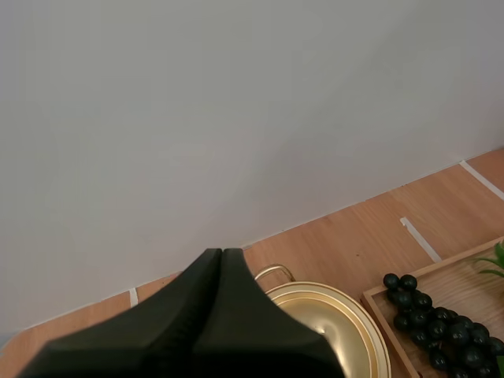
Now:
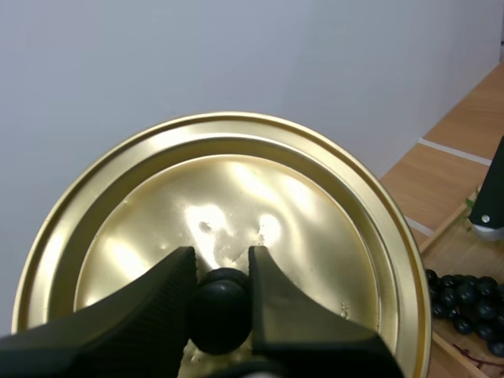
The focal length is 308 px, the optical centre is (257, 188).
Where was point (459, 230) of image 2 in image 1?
[467, 268]
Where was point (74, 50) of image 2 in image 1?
out of view
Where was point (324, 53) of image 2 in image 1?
[430, 26]
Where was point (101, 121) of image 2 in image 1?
out of view
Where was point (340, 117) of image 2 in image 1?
[406, 106]
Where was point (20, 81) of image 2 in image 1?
out of view
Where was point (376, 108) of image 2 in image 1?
[443, 111]
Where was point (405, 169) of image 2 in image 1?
[435, 186]
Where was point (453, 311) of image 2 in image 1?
[436, 344]
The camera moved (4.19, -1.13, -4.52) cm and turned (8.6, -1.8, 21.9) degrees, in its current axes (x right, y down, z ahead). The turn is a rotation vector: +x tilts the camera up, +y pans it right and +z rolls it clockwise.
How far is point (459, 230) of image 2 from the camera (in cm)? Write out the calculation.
In image 1: (467, 268)
Lens distortion: small
With the camera's turn undone = (467, 268) rotated by (-8.6, 1.8, -21.9) degrees = (513, 228)
Parallax in x = 513 − 459 = 54 px
Pixels from centre = 513 − 257 = 256 px
Depth = (focal length × move right − pixels from centre × move ahead) ÷ parallax = (308 × 4.19 − 256 × (-4.52)) ÷ 54 = (1290.52 − (-1157.12)) ÷ 54 = 2447.64 ÷ 54 = 45.3 cm
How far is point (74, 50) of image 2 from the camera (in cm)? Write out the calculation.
In image 1: out of view, so can't triangulate
Estimated depth ≈ 25.8 cm
